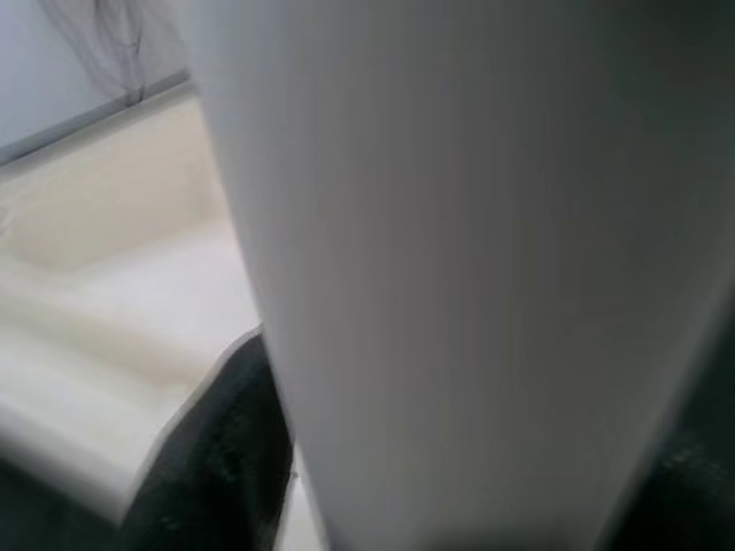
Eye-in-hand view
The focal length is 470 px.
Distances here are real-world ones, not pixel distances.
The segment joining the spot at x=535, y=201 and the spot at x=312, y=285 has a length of 29 millimeters.
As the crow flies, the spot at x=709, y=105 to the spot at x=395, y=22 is 35 millimeters.
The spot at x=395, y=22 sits 45 millimeters from the camera.
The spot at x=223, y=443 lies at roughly 62 millimeters from the camera.
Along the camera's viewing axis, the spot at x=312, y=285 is 61 millimeters out.
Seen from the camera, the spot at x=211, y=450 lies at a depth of 61 millimeters.
